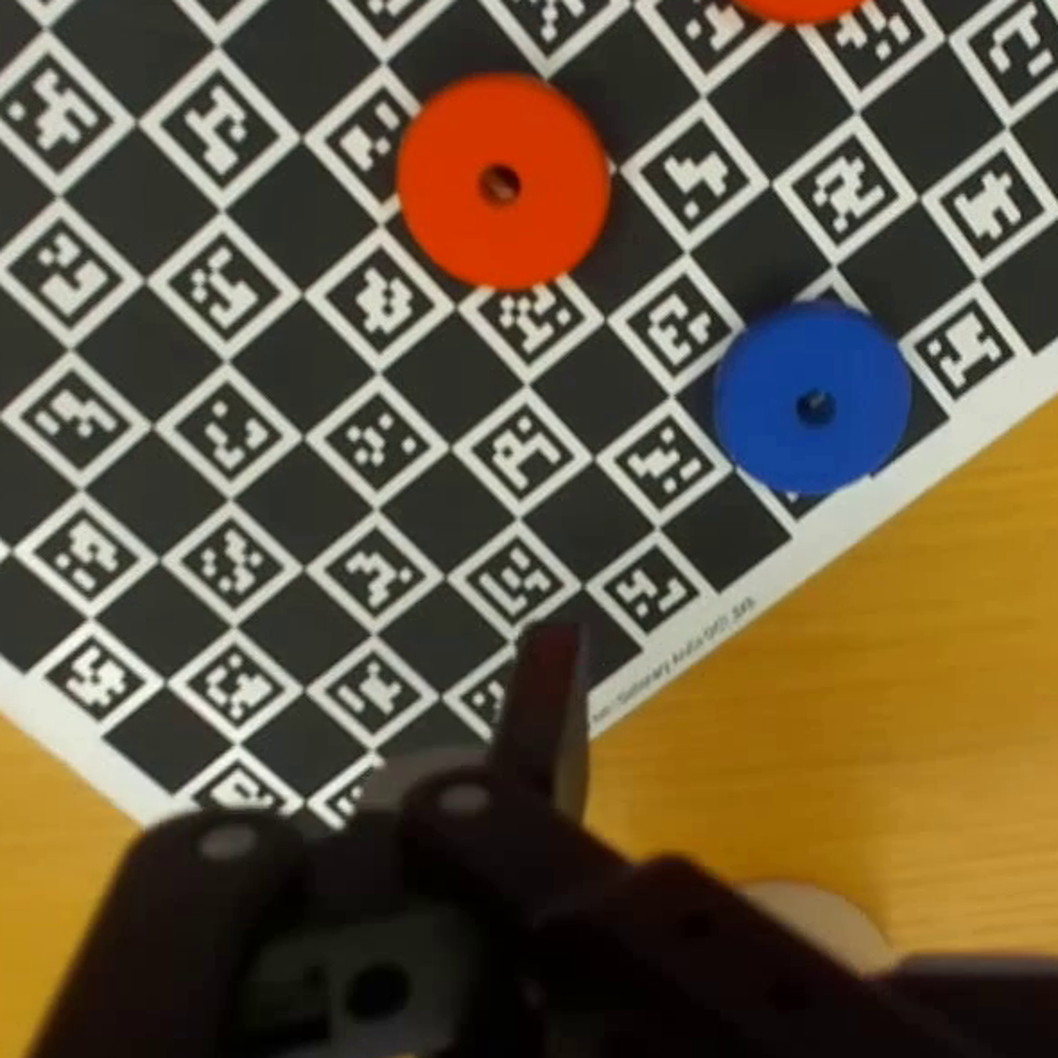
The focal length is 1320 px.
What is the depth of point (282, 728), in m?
0.280
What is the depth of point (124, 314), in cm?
24.4
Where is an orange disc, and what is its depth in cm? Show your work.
Position in the image: (502, 167)
Edges: (502, 74), (502, 287)
Size in pixels = 287 - 74 = 213 px
Actual size: about 3.6 cm
Depth = focal length * actual size / size in pixels = 1320 * 3.6 / 213 = 22.3 cm
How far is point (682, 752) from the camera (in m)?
0.296
